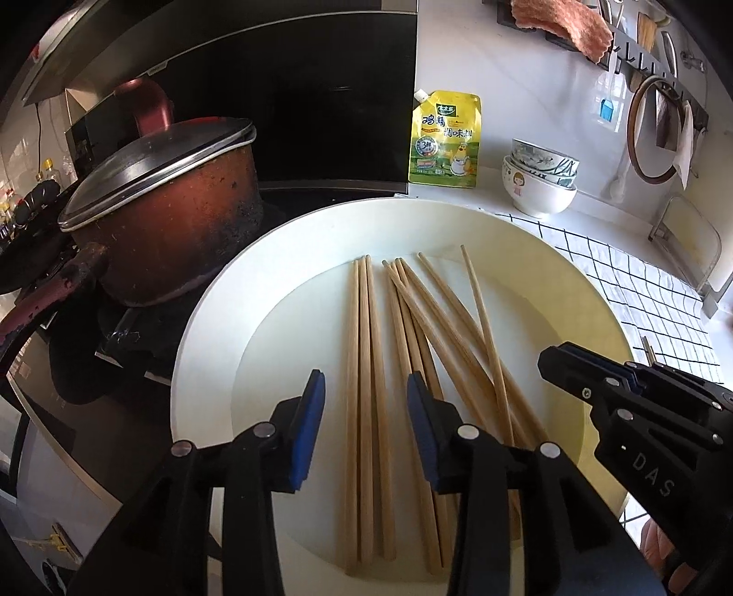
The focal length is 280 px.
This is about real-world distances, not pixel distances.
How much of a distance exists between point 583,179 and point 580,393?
21.73 inches

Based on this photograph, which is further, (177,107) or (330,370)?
(177,107)

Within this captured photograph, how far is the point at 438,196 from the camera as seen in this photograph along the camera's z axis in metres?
0.415

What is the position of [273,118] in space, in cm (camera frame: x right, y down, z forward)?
(-14.6, -29.8, 35.0)

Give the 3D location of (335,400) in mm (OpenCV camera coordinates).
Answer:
(-20, 58, 170)

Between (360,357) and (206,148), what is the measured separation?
0.171 metres

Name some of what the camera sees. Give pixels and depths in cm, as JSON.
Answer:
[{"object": "basin", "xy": [206, 330], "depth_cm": 14.9}]

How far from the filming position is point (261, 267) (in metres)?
0.196

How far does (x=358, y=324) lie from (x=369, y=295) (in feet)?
0.098

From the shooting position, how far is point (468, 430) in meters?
0.075

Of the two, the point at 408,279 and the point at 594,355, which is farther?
the point at 408,279

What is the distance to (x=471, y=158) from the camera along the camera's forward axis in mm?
414

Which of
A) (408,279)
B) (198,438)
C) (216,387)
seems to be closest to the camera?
(198,438)

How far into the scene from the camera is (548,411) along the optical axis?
0.159 m

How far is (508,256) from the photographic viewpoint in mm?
227

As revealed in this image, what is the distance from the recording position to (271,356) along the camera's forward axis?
0.190 meters

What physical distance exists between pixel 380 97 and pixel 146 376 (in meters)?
0.442

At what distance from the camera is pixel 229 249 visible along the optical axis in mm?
189
